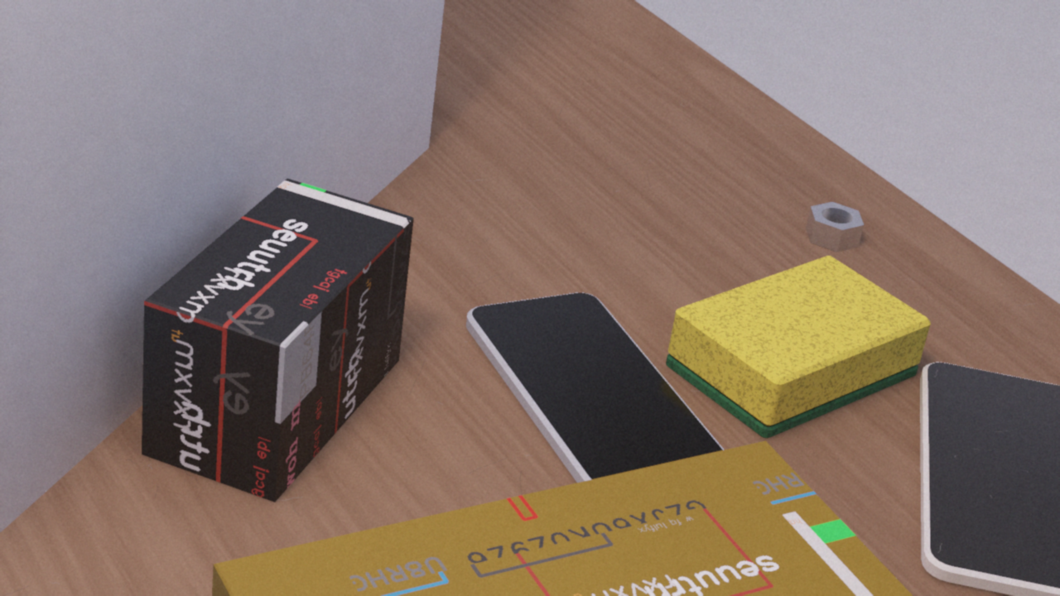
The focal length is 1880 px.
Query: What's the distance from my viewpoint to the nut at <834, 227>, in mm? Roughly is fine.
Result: 965 millimetres
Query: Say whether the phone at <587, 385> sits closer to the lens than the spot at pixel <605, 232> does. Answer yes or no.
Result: Yes
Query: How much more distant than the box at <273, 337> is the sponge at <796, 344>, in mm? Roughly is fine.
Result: 124 millimetres
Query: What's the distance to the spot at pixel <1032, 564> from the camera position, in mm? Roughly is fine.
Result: 756 millimetres
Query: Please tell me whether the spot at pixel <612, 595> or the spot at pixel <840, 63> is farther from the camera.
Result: The spot at pixel <840, 63>
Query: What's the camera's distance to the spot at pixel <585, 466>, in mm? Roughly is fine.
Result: 774 millimetres
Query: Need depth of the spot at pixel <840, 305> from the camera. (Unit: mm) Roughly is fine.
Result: 864 millimetres
